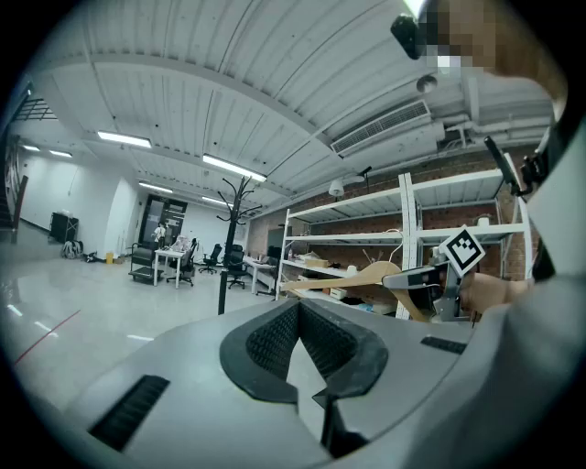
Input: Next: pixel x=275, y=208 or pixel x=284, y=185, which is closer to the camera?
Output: pixel x=284, y=185
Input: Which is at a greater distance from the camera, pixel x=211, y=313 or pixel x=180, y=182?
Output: pixel x=180, y=182
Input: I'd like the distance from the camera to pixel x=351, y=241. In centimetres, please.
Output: 196
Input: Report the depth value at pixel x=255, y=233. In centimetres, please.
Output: 573
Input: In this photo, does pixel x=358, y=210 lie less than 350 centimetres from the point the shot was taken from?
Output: yes
